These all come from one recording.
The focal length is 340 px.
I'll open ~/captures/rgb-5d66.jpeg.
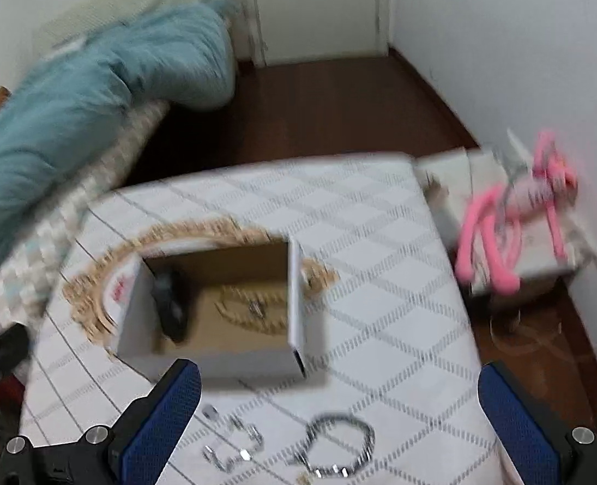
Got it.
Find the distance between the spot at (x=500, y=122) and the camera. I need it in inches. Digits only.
36.3
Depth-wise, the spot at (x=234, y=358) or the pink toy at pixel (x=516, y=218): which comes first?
spot at (x=234, y=358)
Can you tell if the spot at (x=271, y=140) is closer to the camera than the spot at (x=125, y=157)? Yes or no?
no
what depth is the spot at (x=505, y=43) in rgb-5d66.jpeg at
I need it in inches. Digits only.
29.9
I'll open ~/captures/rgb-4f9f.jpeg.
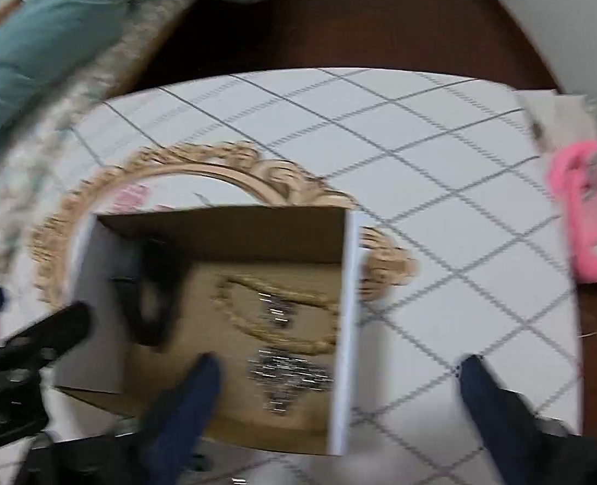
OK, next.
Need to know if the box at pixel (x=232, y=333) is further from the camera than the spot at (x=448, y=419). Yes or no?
yes
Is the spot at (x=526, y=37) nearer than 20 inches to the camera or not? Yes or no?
no
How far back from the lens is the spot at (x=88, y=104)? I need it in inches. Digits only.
17.0
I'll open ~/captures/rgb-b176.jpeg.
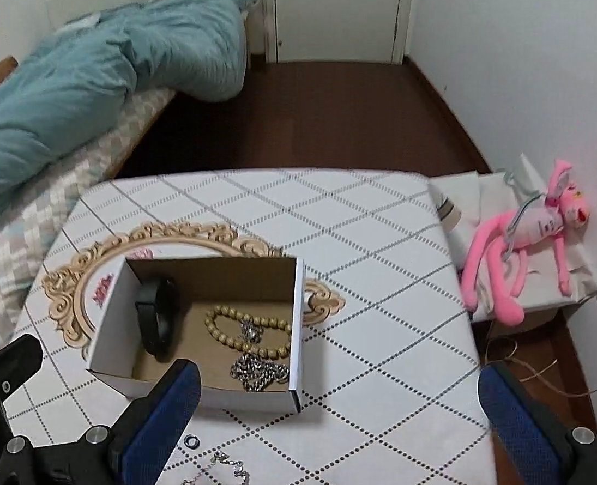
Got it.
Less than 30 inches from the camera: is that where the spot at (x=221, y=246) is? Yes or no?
yes
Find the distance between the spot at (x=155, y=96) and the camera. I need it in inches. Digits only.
32.2
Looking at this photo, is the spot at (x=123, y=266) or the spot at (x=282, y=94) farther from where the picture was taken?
spot at (x=282, y=94)
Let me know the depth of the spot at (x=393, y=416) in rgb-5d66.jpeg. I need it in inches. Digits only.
10.6
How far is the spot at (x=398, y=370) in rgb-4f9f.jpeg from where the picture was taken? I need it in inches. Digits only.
7.7
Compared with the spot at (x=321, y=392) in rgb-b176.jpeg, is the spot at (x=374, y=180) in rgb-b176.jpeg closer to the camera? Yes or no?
no
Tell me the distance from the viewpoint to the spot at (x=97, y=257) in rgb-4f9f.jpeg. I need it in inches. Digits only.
8.1
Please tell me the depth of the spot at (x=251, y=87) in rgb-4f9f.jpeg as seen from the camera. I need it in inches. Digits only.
13.1
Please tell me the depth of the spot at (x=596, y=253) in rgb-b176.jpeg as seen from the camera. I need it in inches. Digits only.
21.4
